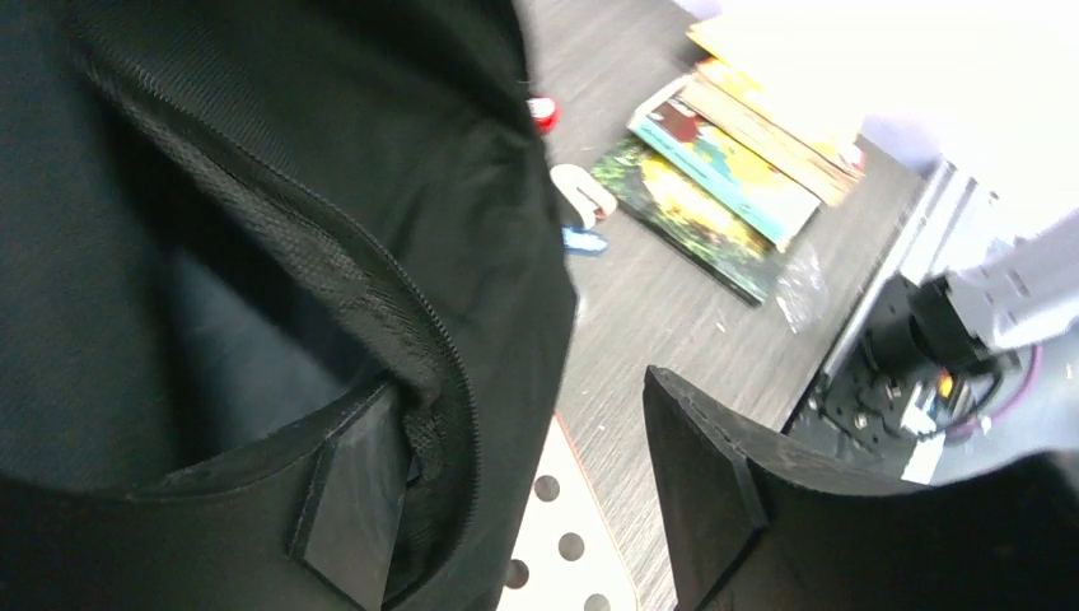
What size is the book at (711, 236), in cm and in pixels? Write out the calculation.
Physical size ≈ 21.9 cm
Endpoints: (605, 154), (775, 286)
Size in pixels = sqrt((775 - 605)^2 + (286 - 154)^2) = 215 px
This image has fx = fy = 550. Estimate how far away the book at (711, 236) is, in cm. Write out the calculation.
Distance = focal length * physical size / size in pixels = 550 * 21.9 / 215 = 56.0 cm
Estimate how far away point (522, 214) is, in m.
0.275
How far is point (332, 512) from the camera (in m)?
0.087
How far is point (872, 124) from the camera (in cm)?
70.2
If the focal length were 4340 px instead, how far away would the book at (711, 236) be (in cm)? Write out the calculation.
Distance = focal length * physical size / size in pixels = 4340 * 21.9 / 215 = 442.1 cm
